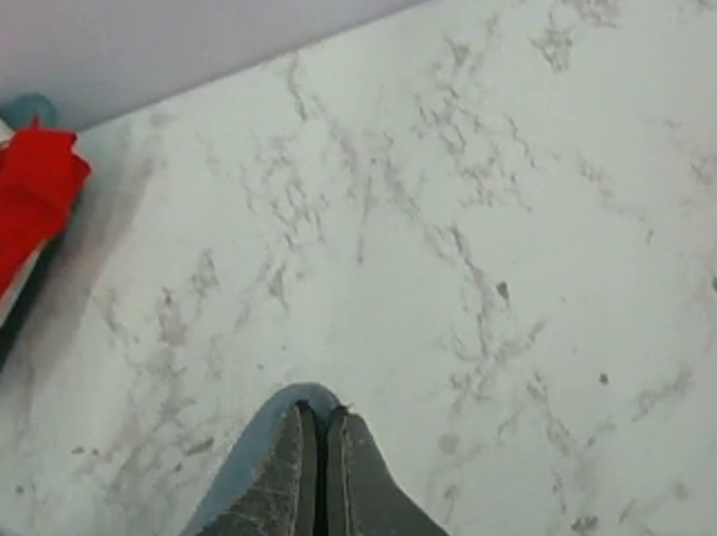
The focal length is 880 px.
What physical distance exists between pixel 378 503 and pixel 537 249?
47.6 centimetres

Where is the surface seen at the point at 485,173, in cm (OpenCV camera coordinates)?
(8.9, -6.6, 62.1)

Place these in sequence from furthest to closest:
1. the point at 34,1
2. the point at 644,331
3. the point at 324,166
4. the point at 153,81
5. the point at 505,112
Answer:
the point at 153,81 → the point at 34,1 → the point at 324,166 → the point at 505,112 → the point at 644,331

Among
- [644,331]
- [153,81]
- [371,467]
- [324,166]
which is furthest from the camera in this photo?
[153,81]

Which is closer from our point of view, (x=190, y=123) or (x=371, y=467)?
(x=371, y=467)

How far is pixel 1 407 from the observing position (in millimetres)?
757

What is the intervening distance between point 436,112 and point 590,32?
126 millimetres

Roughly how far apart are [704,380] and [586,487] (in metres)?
0.084

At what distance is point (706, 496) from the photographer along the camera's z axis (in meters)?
0.425

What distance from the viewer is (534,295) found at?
1.779ft

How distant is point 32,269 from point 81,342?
90mm

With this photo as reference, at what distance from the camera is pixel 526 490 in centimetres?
47.3

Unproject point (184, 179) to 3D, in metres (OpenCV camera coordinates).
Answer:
(-0.161, -0.081, 0.808)

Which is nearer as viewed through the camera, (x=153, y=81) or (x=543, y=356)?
(x=543, y=356)

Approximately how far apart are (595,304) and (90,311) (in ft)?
1.486

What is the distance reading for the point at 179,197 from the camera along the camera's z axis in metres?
0.796

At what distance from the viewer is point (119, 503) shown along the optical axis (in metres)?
0.621

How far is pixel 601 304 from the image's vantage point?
516mm

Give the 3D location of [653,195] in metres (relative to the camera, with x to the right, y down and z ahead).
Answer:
(0.180, -0.044, 0.541)

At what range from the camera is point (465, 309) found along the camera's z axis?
0.563 metres

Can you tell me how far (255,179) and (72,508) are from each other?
306 mm

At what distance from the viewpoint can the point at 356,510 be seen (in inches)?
3.83
